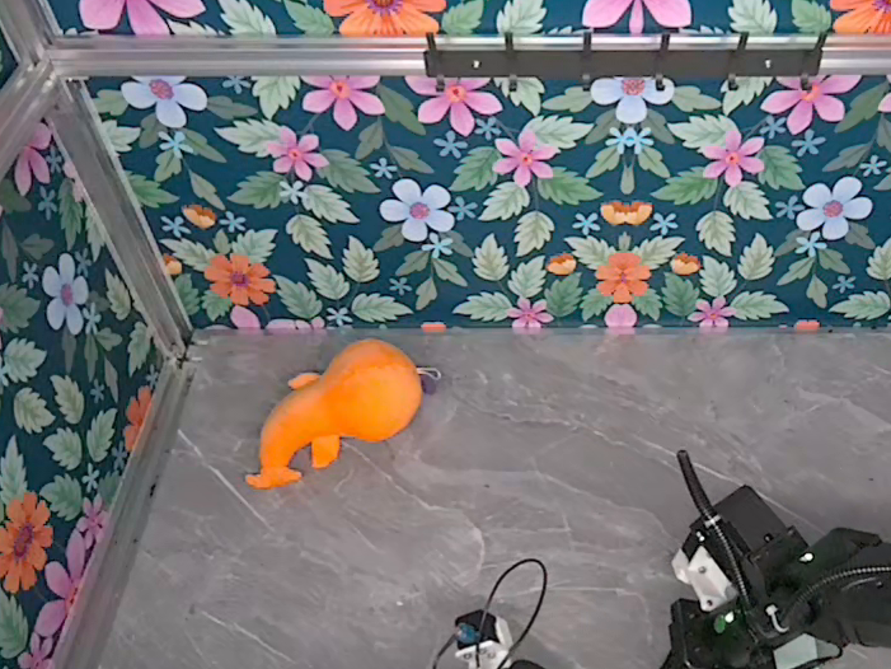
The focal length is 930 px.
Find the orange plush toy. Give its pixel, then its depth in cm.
(371, 391), 108.3 cm
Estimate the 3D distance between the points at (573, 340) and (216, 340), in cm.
47.5
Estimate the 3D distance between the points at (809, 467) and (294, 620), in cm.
60.4
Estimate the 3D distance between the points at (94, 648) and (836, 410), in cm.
88.3
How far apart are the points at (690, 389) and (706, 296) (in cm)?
13.5
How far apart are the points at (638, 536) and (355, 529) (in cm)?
31.8
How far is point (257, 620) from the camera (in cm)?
97.7
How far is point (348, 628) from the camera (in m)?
0.968
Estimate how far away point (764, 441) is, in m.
1.125
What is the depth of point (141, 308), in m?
1.196
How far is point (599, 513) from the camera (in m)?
1.046
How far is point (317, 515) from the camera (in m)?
1.059
